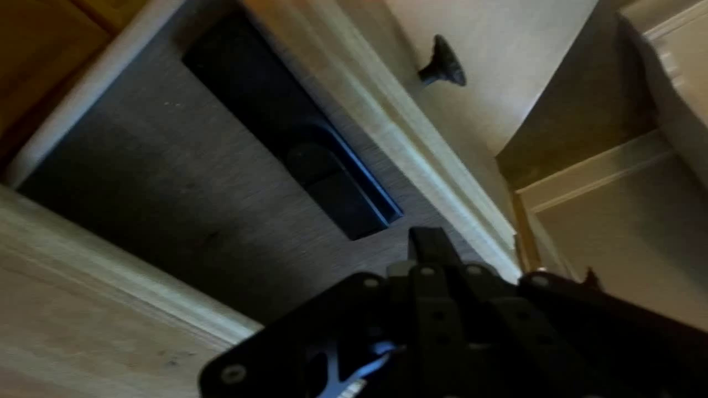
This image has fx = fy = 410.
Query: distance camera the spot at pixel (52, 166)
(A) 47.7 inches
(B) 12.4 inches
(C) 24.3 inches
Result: (B) 12.4 inches
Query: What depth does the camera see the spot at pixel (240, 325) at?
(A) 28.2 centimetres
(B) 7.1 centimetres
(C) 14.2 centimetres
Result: (A) 28.2 centimetres
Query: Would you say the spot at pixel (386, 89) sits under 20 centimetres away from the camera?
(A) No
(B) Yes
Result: (B) Yes
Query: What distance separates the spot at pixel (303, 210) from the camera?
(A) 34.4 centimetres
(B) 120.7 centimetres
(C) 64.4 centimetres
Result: (A) 34.4 centimetres
